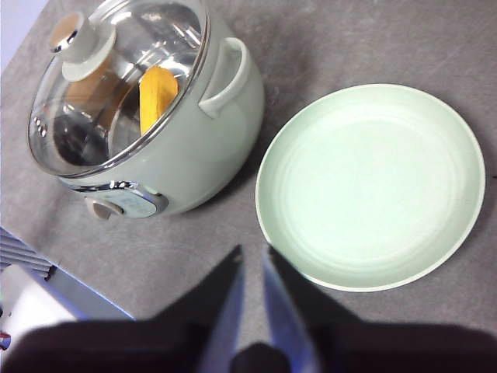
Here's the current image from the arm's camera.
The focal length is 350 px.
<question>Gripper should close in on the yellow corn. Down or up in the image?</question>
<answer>up</answer>
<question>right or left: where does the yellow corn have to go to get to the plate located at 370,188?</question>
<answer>right</answer>
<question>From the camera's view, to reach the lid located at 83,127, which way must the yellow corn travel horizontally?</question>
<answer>left</answer>
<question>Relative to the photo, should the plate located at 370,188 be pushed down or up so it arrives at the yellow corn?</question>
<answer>up</answer>
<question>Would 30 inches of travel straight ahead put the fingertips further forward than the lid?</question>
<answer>yes</answer>
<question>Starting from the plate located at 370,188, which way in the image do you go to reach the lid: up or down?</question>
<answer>up</answer>
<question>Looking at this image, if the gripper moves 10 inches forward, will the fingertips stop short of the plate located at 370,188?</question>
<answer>no</answer>
